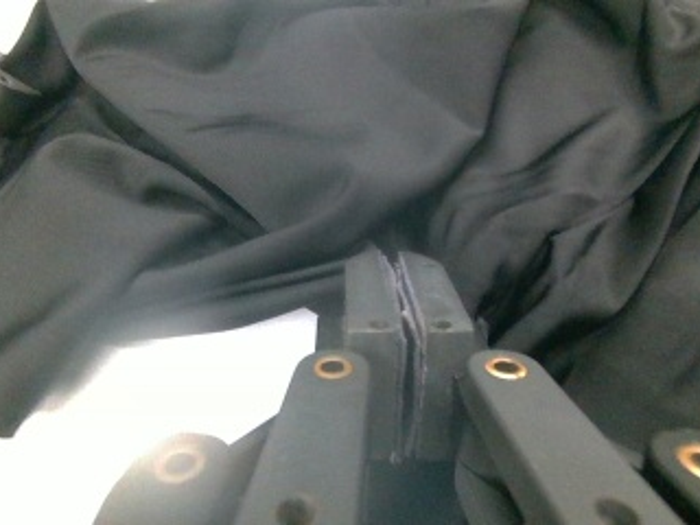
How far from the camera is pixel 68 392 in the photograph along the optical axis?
0.389ft

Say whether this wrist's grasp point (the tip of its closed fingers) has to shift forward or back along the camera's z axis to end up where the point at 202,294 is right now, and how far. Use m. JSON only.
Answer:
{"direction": "forward", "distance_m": 0.024}

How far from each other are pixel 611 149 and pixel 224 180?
0.120 m

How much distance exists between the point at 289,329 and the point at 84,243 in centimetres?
6.8

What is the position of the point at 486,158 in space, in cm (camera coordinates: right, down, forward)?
(4.3, -3.2, 14.8)

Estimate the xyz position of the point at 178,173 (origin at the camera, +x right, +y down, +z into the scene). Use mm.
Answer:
(-57, -29, 156)

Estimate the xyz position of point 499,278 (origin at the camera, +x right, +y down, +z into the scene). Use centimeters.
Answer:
(3.8, 0.4, 12.1)

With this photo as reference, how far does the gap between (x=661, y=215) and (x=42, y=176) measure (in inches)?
7.41

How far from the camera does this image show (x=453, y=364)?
7.9cm

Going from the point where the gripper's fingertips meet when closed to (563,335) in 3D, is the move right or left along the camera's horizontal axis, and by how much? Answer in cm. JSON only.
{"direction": "right", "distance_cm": 4.1}

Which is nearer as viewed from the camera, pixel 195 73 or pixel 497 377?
pixel 497 377

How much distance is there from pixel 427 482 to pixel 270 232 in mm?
84

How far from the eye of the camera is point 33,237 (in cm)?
14.5

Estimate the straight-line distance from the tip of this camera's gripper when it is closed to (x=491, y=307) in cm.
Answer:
3.0

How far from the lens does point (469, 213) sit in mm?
134

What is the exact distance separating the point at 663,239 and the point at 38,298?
0.168 m

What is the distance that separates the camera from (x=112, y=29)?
17.0cm

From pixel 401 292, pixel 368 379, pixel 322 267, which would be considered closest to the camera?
pixel 368 379

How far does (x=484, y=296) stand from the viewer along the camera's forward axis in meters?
0.121

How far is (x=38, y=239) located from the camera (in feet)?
0.472

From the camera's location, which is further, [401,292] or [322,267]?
[322,267]

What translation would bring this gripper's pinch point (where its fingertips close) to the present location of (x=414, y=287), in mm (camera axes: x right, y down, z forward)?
(4, -2, -21)

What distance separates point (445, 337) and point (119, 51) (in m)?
0.160

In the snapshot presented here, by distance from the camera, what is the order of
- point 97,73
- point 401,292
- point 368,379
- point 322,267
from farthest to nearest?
point 97,73 > point 322,267 > point 401,292 > point 368,379

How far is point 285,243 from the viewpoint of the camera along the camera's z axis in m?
0.135

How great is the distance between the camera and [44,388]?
0.394 ft

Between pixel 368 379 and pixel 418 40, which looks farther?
pixel 418 40
